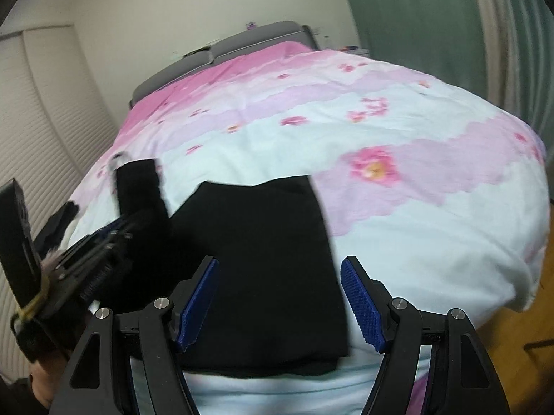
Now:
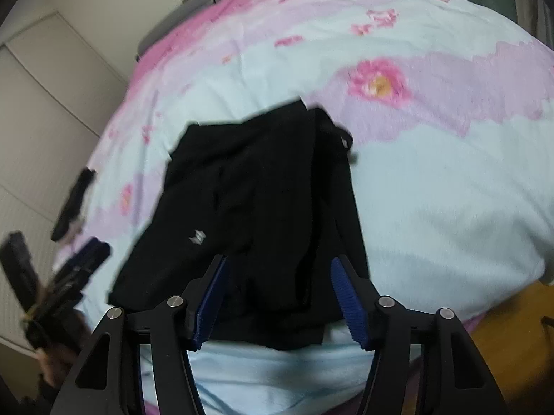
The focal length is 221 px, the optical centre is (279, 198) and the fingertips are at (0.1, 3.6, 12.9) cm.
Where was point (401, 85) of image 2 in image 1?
[393, 169]
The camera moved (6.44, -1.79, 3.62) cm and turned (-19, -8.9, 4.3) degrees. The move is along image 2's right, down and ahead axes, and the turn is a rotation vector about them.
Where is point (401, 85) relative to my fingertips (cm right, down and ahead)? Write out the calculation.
Match in image 1: (393, 169)
Lens distortion: too large to triangulate
Depth by eye ~ 19.8 cm
Right of the camera ~ 13.9 cm
Down from the camera ~ -12.9 cm
Offset = (right, down, depth) - fingertips = (13.9, -12.9, 19.8) - (0.1, 3.6, 12.9) = (13.8, -16.5, 6.9) cm
Between the fingers? no
